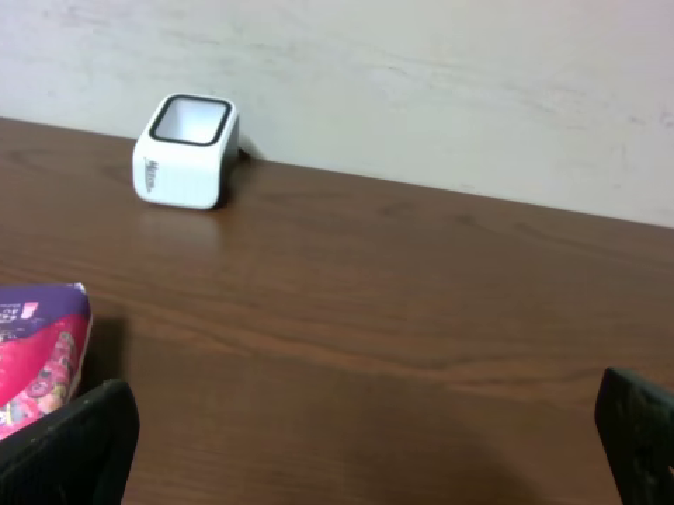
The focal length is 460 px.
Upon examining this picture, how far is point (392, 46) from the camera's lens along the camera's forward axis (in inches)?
20.71

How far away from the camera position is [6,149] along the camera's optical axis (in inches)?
21.97

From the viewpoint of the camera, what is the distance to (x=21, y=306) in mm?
260

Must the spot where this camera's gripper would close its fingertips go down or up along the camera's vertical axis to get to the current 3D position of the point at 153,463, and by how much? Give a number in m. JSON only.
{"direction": "down", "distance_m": 0.081}

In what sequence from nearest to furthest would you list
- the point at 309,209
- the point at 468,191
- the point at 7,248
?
the point at 7,248 → the point at 309,209 → the point at 468,191

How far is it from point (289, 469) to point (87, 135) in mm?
554

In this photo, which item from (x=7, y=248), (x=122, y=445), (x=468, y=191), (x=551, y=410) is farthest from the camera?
(x=468, y=191)

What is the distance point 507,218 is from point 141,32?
50.1cm

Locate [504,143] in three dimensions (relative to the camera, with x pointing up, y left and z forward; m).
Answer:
(0.138, -0.213, 0.567)

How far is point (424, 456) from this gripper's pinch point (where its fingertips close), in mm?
202

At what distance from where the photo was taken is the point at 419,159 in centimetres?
59.1

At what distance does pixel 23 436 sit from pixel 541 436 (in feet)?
0.98

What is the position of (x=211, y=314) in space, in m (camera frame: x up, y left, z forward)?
(-0.048, 0.096, 0.355)

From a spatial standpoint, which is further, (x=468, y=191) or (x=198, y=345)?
(x=468, y=191)

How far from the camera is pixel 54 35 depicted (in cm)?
57.2

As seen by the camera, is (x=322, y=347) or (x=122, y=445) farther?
(x=322, y=347)

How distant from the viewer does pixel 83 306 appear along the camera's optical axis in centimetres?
27.9

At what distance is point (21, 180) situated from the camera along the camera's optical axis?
0.50 m

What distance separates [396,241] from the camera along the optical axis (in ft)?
1.57

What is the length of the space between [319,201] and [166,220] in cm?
17.0

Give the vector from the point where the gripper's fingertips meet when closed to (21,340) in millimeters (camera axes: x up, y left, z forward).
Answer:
(-10, 162, 140)

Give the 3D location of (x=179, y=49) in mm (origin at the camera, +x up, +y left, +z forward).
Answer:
(247, 192, 560)

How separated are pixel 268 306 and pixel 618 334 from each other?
0.30m

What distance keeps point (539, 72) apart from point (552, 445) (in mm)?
420

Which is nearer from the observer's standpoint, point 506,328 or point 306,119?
point 506,328

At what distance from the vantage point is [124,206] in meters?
0.48

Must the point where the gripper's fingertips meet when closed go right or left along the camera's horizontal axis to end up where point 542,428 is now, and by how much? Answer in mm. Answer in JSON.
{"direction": "right", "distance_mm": 133}
